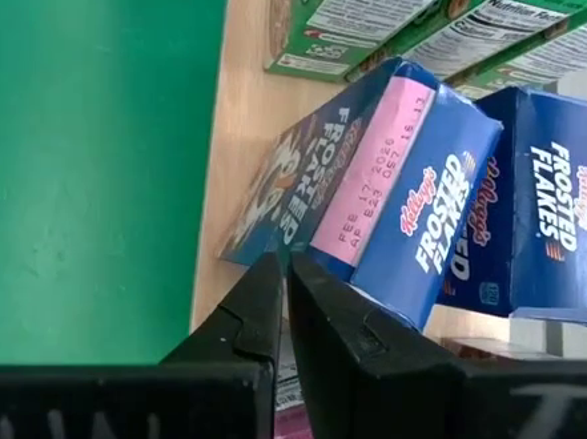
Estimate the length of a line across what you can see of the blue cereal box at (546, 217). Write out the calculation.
Real size ≈ 6.8 cm
Opposite edges: (527, 317), (569, 99)
Apparent size = √((569 − 527)² + (317 − 99)²) = 222 px
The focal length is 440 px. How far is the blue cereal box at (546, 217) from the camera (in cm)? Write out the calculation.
Distance = focal length × real size / apparent size = 440 × 6.8 / 222 = 13.5 cm
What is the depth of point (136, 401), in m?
0.04
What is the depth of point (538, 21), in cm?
16.6
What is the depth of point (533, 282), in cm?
12.6
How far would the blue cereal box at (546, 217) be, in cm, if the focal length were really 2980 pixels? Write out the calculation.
Distance = focal length × real size / apparent size = 2980 × 6.8 / 222 = 91.3 cm
